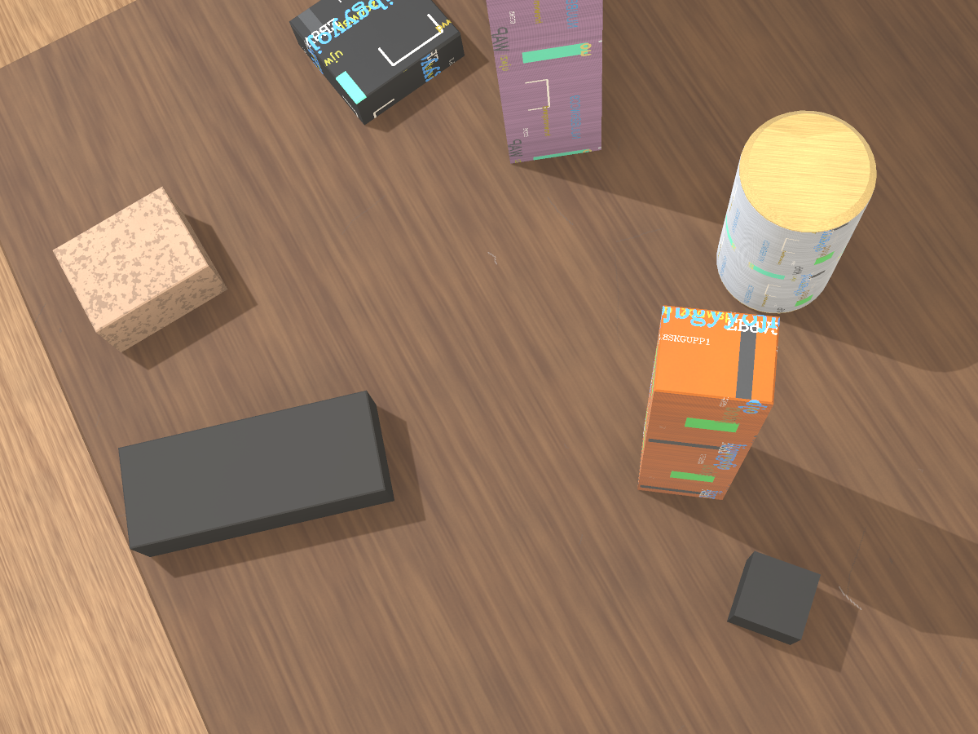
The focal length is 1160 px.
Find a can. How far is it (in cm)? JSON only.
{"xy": [793, 209], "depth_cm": 56.0}
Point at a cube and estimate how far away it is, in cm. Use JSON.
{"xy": [773, 598], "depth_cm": 59.1}
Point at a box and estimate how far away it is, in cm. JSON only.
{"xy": [706, 399], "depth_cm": 46.3}
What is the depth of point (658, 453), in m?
0.560
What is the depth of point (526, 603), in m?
0.635
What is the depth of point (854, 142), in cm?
56.8
